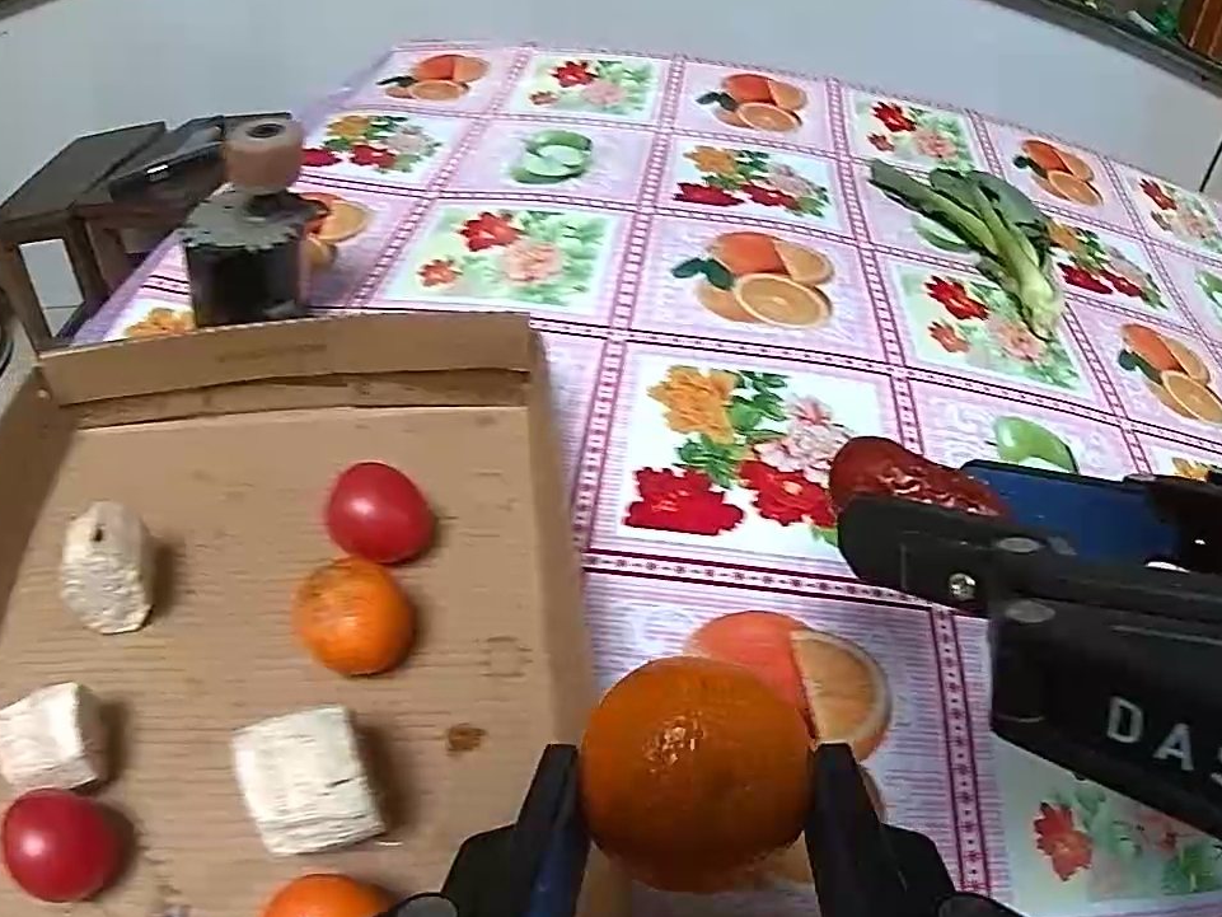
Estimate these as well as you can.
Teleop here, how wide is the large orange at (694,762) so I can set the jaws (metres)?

0.033 metres

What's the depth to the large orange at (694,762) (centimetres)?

10.5 centimetres

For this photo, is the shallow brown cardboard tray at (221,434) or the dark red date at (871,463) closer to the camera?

the dark red date

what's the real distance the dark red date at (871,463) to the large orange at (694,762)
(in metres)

0.087 metres

